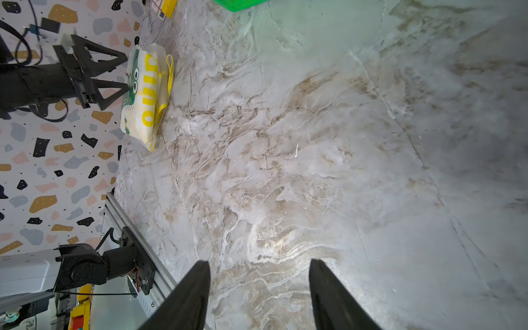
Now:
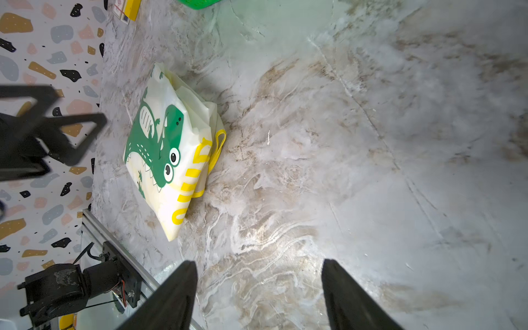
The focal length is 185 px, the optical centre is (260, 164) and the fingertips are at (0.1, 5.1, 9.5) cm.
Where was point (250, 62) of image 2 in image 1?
[284, 70]
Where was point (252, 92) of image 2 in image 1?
[283, 101]
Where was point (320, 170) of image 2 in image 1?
[351, 192]
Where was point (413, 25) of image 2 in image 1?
[477, 49]
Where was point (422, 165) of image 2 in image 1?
[473, 206]
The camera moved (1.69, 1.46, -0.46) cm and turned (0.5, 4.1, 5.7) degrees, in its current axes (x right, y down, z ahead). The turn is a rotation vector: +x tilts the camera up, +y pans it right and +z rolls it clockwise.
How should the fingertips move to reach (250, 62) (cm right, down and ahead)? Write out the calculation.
In image 1: (284, 70)
Lens distortion: small, but non-square pixels can throw off triangulation
Estimated depth ≈ 26.2 cm
Right of the camera ≈ -1.4 cm
Down from the camera ≈ -13.5 cm
Offset = (right, down, depth) − fingertips = (-1.4, -13.5, 26.2) − (0.1, 5.1, 9.5) = (-1.5, -18.6, 16.7) cm
Would closing now pinch that exact spot? no
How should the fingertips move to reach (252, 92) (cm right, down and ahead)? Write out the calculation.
In image 1: (283, 101)
Lens distortion: small, but non-square pixels can throw off triangulation
Estimated depth ≈ 26.0 cm
Right of the camera ≈ -1.1 cm
Down from the camera ≈ -9.4 cm
Offset = (right, down, depth) − fingertips = (-1.1, -9.4, 26.0) − (0.1, 5.1, 9.5) = (-1.2, -14.5, 16.5) cm
Would closing now pinch that exact spot? no
